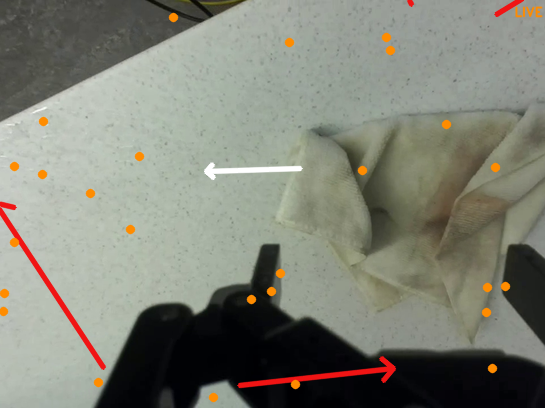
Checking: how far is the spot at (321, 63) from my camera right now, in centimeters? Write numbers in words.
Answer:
thirty-one centimetres
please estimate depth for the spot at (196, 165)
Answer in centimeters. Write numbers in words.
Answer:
thirty-six centimetres
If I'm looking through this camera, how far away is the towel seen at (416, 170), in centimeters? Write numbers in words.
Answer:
thirty-three centimetres
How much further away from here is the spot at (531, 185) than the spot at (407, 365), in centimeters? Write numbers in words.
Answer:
twenty-one centimetres
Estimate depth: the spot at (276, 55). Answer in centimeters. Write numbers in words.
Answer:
thirty-one centimetres
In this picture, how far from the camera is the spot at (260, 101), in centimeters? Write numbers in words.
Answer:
thirty-three centimetres
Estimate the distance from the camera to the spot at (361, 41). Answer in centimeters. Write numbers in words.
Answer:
thirty centimetres
